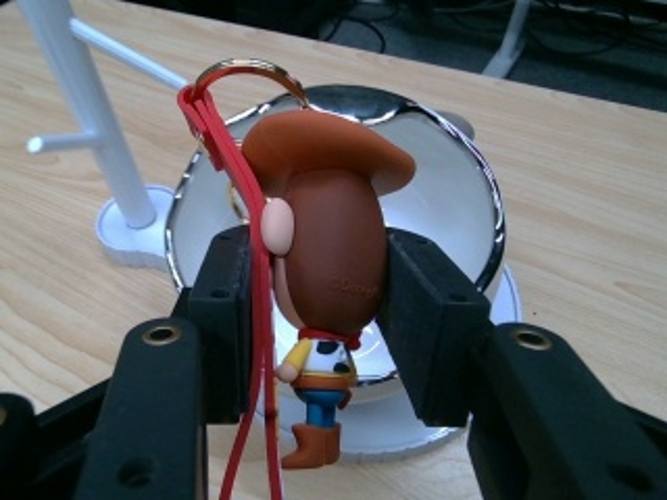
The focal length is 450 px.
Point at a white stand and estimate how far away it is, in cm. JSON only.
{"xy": [132, 221], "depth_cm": 28.1}
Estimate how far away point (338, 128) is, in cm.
9.0
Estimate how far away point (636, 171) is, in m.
0.296
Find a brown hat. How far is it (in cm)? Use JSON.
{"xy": [303, 140], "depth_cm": 9.1}
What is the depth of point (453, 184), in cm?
18.7
